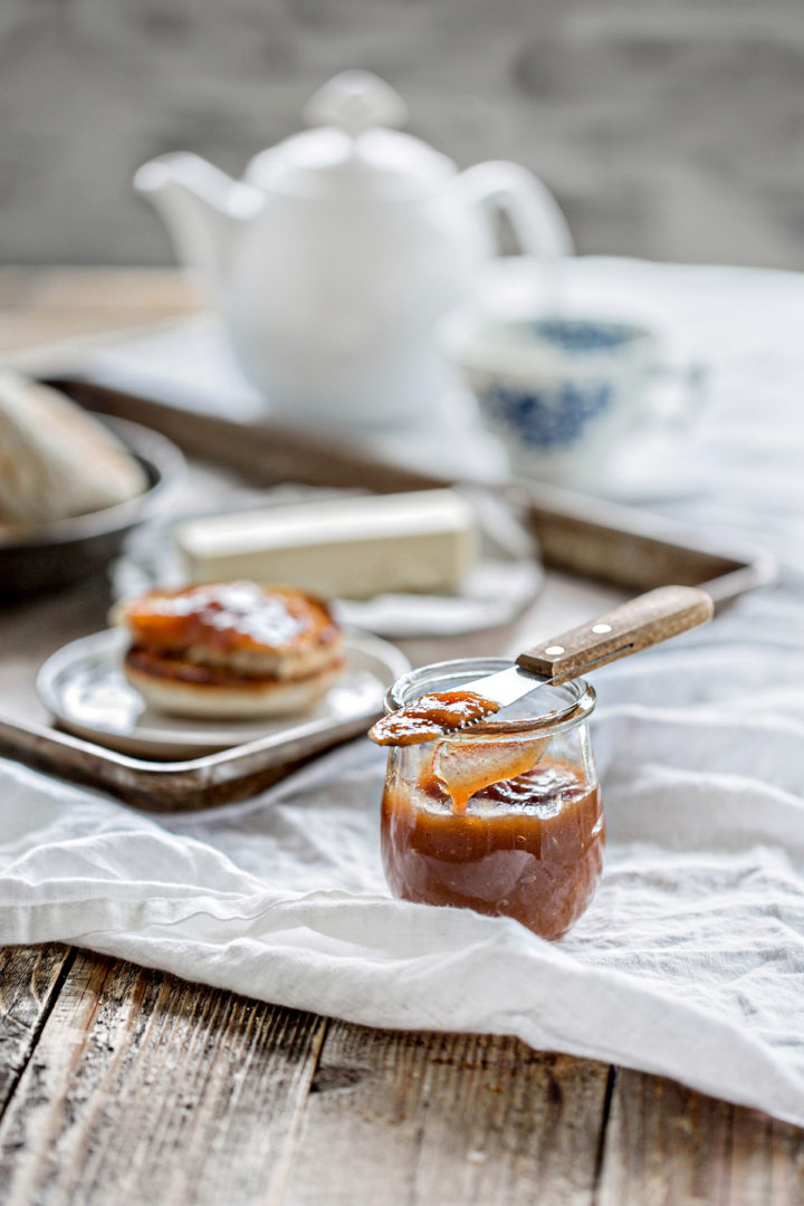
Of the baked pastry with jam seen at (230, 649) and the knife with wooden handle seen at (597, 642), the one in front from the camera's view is the knife with wooden handle.
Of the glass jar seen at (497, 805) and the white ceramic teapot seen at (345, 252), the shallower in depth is the glass jar.
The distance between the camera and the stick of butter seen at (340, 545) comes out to 34.0 in.
